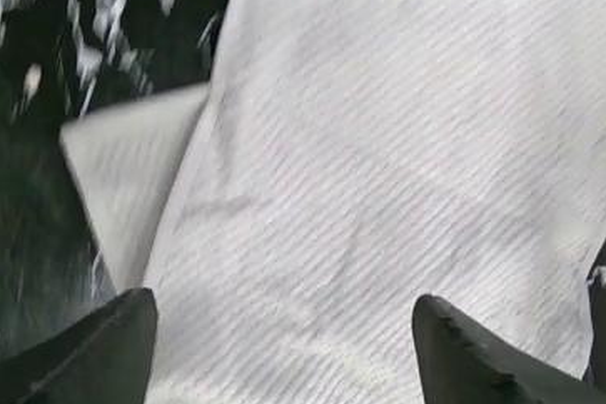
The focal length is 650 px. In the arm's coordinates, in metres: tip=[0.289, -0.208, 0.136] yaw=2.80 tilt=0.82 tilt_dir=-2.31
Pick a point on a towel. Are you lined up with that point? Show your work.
Towel: pixel (444, 62)
Spot straight below the gripper: (170, 238)
Offset right in the picture ≈ 0.125 m
Offset up in the picture ≈ 0.076 m
Picture right, in the arm's axes = (cos(yaw), sin(yaw)) = (cos(2.80), sin(2.80)) = (-0.942, 0.335)
Picture up, in the arm's axes = (-sin(yaw), cos(yaw)) = (-0.335, -0.942)
Move = offset right × picture right + offset up × picture up = 0.125 × (-0.942, 0.335) + 0.076 × (-0.335, -0.942) = (-0.143, -0.030) m
Goal = tip + move = (0.289, -0.208) + (-0.143, -0.030) = (0.146, -0.238) m
Length of the move = √((-0.143)² + (-0.030)²) = 0.146 m
Lined up (within 0.02 m)? 0.146 ≥ 0.02, so no
